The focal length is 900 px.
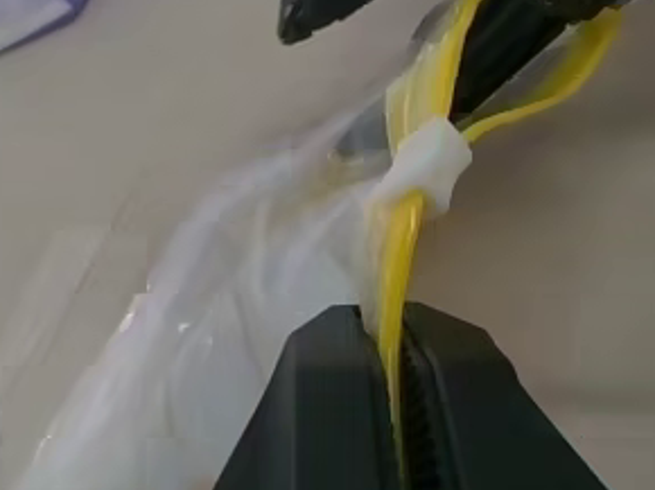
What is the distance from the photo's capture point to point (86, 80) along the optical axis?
411 mm

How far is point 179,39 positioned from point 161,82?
1.09 inches

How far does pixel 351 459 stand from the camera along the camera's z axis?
0.226 feet

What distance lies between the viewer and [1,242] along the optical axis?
14.09 inches

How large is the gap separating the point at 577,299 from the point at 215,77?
0.19 metres

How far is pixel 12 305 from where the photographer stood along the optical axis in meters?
0.32

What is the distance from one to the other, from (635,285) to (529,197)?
0.133 ft

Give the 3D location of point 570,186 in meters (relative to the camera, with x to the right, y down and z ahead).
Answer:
(0.059, -0.014, 0.222)

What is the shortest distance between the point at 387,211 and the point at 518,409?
0.04 meters

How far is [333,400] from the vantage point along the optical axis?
0.07 metres

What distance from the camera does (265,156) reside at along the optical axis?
29.7 cm

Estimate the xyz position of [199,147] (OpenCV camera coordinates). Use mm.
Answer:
(-46, -35, 323)

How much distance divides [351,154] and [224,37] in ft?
0.52

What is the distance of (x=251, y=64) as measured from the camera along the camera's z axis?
0.34m

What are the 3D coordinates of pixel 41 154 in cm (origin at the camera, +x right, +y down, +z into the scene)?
(-12.6, -3.9, 38.9)

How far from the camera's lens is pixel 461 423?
0.239 ft

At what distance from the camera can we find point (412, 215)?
4.13 inches

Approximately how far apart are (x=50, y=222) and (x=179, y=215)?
0.07 m
